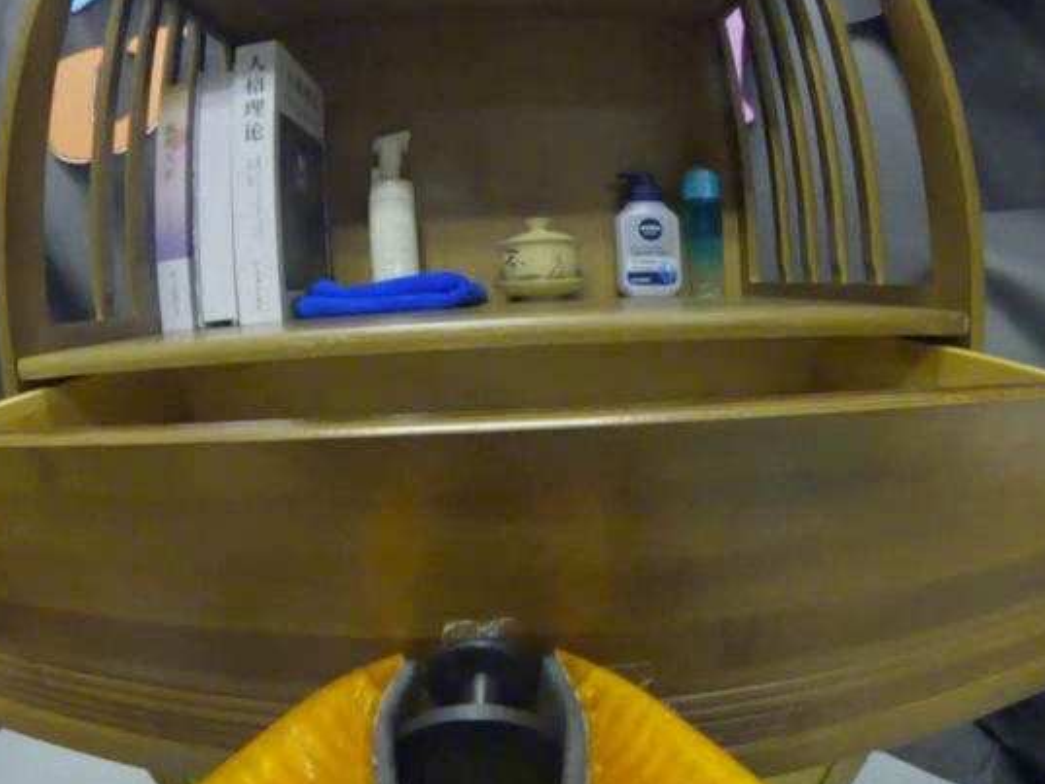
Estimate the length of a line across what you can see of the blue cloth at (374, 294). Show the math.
Real size: about 14.5 cm
Edges: (299, 299), (484, 288)
Apparent size = sqrt((484 - 299)^2 + (299 - 288)^2) = 185 px
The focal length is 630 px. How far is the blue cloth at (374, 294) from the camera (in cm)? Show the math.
Distance from the camera = focal length * real size / apparent size = 630 * 14.5 / 185 = 49.4 cm
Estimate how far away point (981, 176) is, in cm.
70.7
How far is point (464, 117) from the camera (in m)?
0.569
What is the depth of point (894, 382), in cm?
30.6
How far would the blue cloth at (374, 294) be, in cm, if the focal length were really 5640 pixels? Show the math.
Distance from the camera = focal length * real size / apparent size = 5640 * 14.5 / 185 = 442.1 cm
